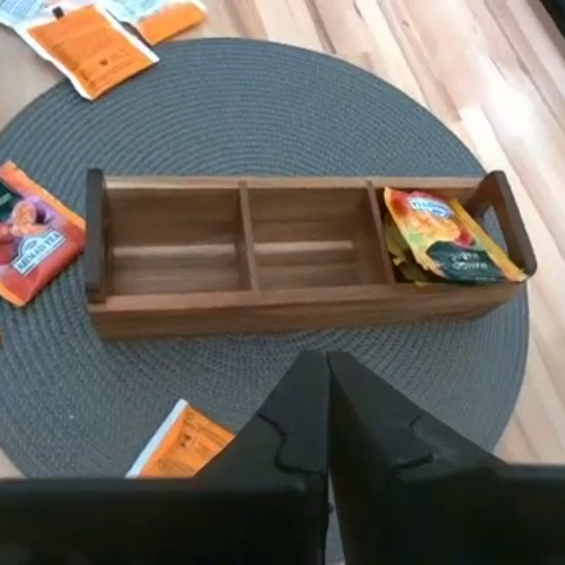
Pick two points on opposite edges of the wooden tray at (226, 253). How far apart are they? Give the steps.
True span ≈ 8.6 cm
Opposite edges: (309, 327), (310, 178)
Span in pixels = √((310 - 309)² + (327 - 178)²) = 149 px
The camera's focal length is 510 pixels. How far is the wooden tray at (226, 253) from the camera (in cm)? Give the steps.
Depth = focal length × true span / span in pixels = 510 × 8.6 / 149 = 29.4 cm
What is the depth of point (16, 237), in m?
0.30
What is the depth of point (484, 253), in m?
0.29
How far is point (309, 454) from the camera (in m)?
0.06
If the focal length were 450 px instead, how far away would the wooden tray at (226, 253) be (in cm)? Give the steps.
Depth = focal length × true span / span in pixels = 450 × 8.6 / 149 = 26.0 cm
